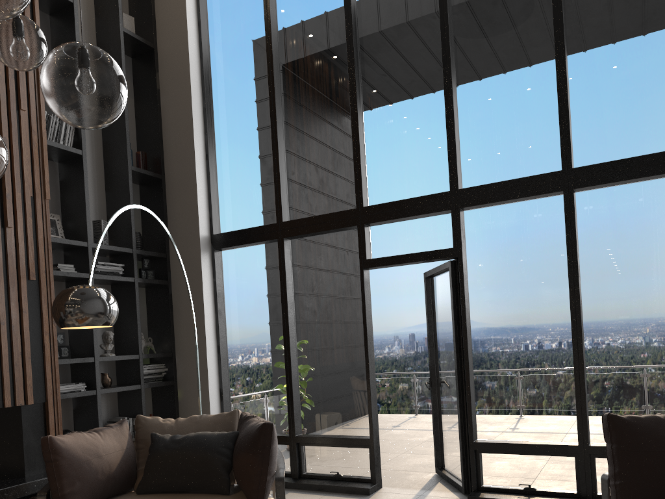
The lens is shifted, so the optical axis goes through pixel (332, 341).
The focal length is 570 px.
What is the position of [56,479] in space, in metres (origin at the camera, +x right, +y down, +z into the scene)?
(-1.62, 0.80, 3.34)

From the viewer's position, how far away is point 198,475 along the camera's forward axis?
12.0 feet

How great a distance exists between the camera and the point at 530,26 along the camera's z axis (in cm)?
441

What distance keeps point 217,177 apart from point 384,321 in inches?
707

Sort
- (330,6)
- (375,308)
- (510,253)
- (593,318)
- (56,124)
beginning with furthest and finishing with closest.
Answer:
(375,308) → (330,6) → (56,124) → (510,253) → (593,318)

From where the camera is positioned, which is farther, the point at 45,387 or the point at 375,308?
the point at 375,308

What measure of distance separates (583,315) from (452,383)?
4.05 ft

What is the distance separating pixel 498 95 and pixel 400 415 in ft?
20.5

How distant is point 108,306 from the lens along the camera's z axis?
114 inches

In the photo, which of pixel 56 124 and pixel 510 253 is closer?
pixel 510 253

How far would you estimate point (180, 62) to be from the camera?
5.78 meters

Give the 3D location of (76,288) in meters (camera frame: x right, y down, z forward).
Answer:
(-1.29, -0.27, 2.87)

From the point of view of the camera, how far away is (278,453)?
375cm

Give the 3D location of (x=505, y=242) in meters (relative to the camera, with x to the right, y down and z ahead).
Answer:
(1.38, -0.79, 4.54)

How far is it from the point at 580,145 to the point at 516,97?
2.11ft

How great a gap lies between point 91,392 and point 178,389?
3.45 ft

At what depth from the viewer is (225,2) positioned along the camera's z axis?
5.82 metres

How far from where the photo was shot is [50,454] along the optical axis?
335cm

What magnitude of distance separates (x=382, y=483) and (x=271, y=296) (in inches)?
82.4

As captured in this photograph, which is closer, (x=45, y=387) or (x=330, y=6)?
(x=45, y=387)

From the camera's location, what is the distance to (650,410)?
4092 millimetres

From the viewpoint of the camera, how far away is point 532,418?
14.7 feet

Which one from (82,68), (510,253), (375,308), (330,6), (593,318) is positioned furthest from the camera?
(375,308)
